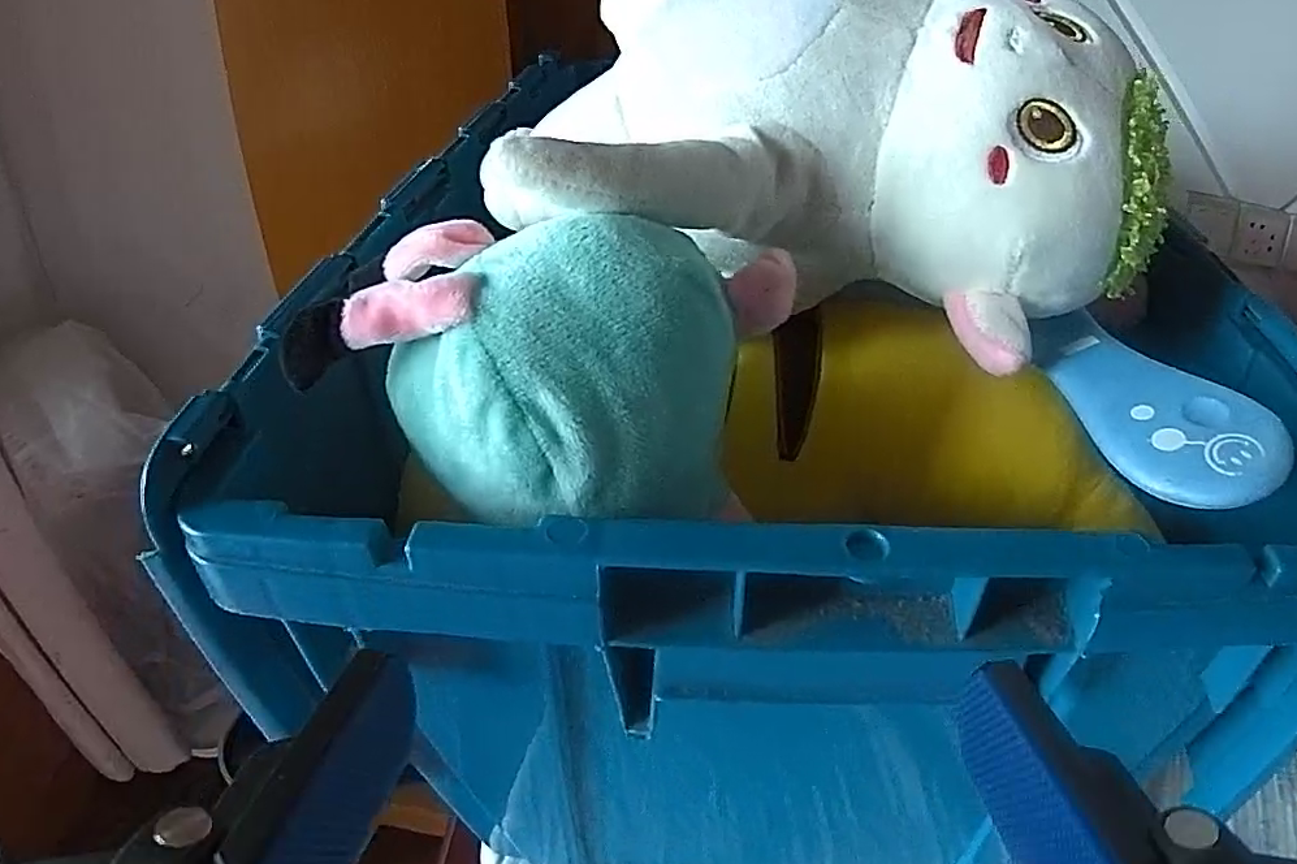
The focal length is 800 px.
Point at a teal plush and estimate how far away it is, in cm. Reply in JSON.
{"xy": [584, 381], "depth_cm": 20.6}
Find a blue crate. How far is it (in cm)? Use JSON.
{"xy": [627, 692], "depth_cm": 21.7}
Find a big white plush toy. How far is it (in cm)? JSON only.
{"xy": [837, 106], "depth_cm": 23.7}
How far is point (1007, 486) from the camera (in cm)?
27.6
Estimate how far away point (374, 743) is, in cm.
10.2
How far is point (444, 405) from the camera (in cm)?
21.6
